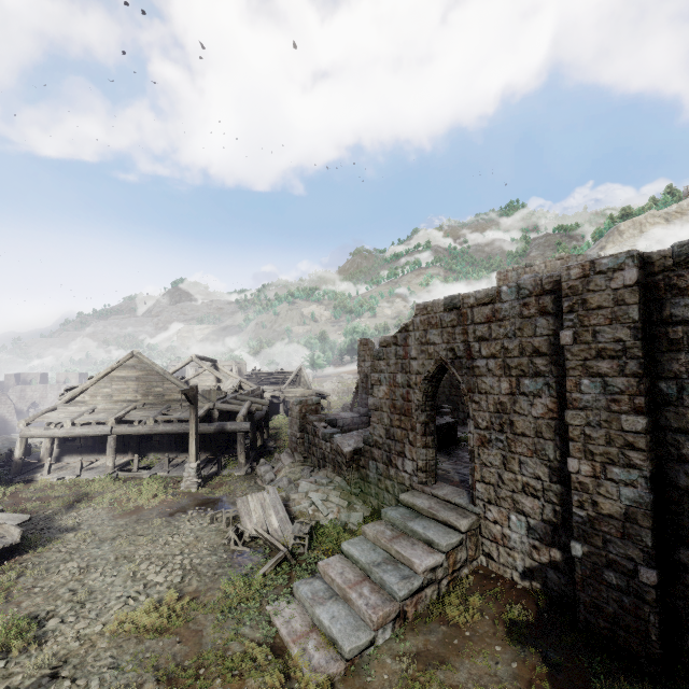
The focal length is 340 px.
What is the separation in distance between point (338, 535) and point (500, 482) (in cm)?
560

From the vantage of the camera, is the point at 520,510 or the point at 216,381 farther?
the point at 216,381

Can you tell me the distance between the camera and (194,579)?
30.6 ft

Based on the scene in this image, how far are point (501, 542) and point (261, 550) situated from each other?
7.02m

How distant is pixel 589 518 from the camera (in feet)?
22.4

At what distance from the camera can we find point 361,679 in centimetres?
655

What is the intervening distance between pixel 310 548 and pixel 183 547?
4089mm

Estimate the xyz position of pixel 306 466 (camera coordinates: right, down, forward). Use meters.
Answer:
(-1.83, 5.86, 16.53)

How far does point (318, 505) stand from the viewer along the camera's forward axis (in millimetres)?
12969

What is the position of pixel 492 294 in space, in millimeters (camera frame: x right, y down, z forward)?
(3894, -1317, 9062)

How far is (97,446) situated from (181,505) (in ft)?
30.8

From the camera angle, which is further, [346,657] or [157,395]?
[157,395]

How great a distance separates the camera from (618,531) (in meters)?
6.43

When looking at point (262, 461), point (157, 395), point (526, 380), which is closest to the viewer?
point (526, 380)

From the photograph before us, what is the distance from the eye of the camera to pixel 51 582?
9.23 m

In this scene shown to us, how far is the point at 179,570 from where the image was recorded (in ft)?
31.9

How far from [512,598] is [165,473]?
53.1ft

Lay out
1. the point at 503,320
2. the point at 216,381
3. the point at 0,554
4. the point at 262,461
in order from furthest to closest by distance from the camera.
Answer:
the point at 216,381 > the point at 262,461 > the point at 0,554 > the point at 503,320

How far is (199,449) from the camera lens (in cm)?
1847

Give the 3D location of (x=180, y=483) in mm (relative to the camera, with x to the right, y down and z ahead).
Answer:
(-7997, 6791, 16781)

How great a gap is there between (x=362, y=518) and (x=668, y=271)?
11.0 m

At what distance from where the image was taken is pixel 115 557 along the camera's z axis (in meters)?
10.5

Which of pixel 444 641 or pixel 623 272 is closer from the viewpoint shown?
pixel 623 272
